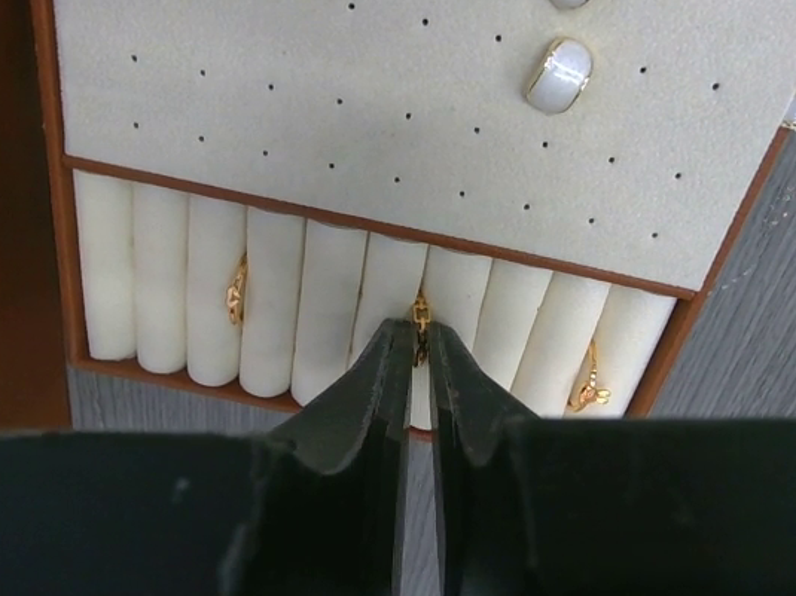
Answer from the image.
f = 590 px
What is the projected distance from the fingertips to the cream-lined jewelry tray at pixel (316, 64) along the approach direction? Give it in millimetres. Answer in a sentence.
Moving straight along its axis, the tool tip reaches the level of the cream-lined jewelry tray at pixel (316, 64) after 24 mm.

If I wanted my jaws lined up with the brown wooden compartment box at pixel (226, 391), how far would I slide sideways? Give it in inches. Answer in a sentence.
The off-center distance of the brown wooden compartment box at pixel (226, 391) from the gripper centerline is 2 in to the left.

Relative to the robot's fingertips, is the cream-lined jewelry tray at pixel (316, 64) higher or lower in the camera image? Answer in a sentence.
The cream-lined jewelry tray at pixel (316, 64) is higher in the camera image.

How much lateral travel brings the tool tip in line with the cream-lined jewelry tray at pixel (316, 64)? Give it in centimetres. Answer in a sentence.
To be in line with the cream-lined jewelry tray at pixel (316, 64), the fingertips should slide 2 cm to the left.

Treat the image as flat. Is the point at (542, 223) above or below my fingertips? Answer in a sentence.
The point at (542, 223) appears above the fingertips in the image.

